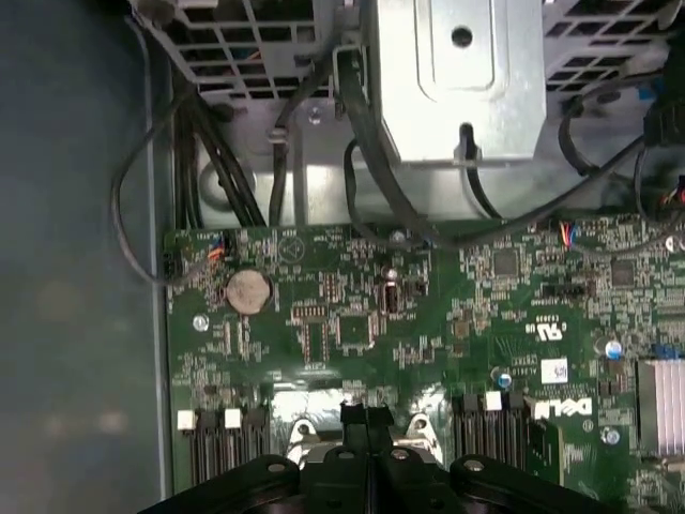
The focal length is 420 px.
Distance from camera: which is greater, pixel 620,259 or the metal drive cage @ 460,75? Of pixel 620,259 and the metal drive cage @ 460,75, the one farther from the camera is pixel 620,259.
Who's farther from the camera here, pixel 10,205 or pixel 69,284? Of pixel 10,205 and pixel 69,284, the one farther from the camera is pixel 69,284.
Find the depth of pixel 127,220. Seen from the camera, pixel 127,220 lies at a depth of 17.1 cm.
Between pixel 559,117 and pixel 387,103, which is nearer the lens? Weighing pixel 387,103 against pixel 559,117 for camera distance, the nearer is pixel 387,103.
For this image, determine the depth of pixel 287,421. From the lens, pixel 287,421 is about 20.2 cm away.
